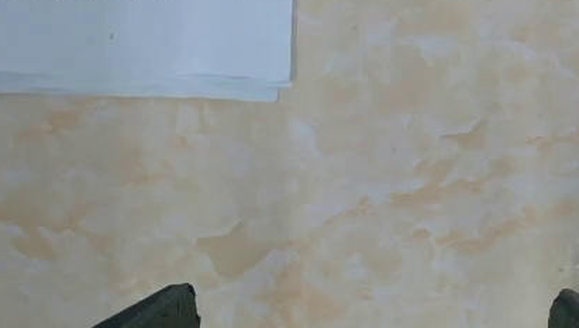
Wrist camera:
Depth to the files at (107, 9), please. Give it in metres.
around 0.373 metres
Tell me if the surface at (352, 310) is nearer to the camera than 0.1 metres.
no
What's the as-the-crow-flies distance from the surface at (137, 272) to the surface at (264, 256) in metres?
around 0.073 metres
What is the distance between the camera and the surface at (464, 135) in metres?
around 0.341 metres
